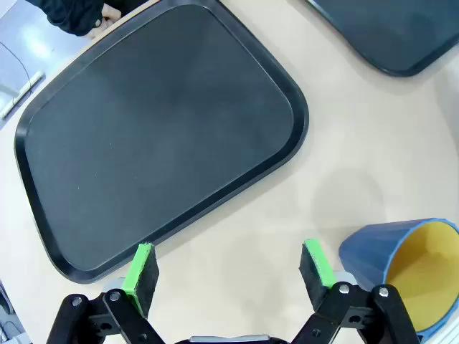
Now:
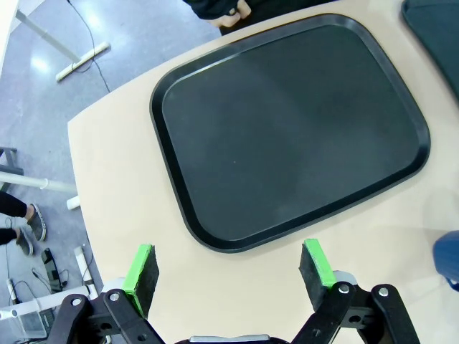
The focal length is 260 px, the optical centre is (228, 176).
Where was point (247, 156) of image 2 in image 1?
[89, 180]
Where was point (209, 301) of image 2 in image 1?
hidden
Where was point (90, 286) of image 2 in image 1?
hidden
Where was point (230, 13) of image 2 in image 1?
[96, 25]
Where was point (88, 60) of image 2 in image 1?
[26, 92]
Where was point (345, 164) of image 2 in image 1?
[190, 167]
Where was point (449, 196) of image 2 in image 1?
[356, 178]
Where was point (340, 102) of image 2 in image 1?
[180, 94]
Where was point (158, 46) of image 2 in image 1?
hidden
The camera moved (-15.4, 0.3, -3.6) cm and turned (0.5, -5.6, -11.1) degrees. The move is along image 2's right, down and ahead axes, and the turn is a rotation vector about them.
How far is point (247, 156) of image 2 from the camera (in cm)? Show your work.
Same point in image 1: (89, 180)
Lens distortion: too large to triangulate
Depth ≈ 32.0 cm
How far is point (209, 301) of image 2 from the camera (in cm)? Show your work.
Same point in image 1: hidden, so can't triangulate
Depth ≈ 30.3 cm
